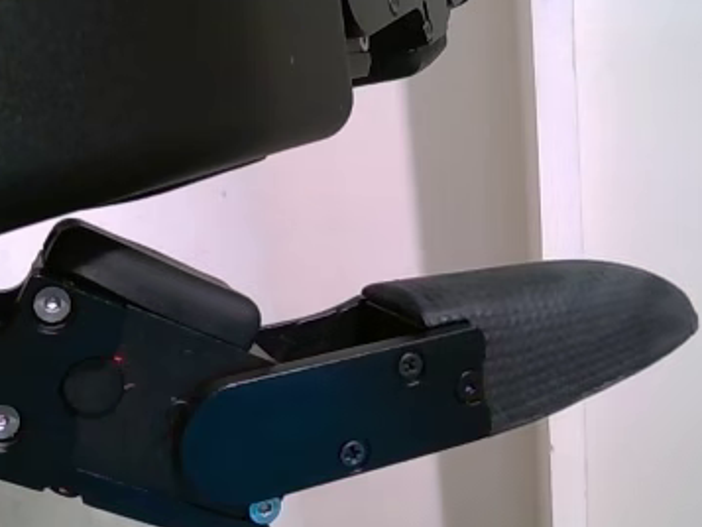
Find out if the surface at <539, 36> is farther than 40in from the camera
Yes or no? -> No
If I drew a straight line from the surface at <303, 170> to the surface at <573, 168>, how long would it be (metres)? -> 0.198m
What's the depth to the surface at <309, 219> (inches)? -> 23.6in
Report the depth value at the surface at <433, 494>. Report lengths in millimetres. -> 614mm
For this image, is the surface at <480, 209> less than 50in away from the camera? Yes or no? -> Yes
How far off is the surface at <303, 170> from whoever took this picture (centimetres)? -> 59.3cm
